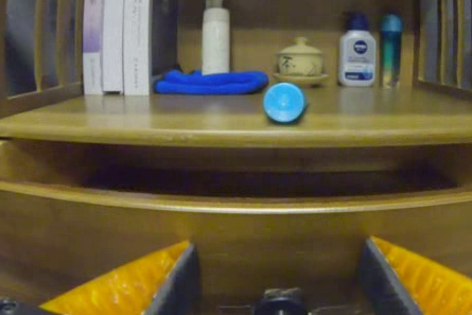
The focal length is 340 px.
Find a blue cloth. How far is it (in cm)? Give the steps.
Pixel: (244, 82)
Opposite edges: (157, 81), (267, 81)
Size in the image = 267 - 157 = 110 px
Actual size ~ 14.5 cm
Depth = focal length * actual size / size in the image = 340 * 14.5 / 110 = 44.8 cm
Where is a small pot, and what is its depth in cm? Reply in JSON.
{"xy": [300, 57], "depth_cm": 49.2}
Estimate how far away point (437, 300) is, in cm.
8.8
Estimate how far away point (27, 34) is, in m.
0.768
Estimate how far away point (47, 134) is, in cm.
22.7
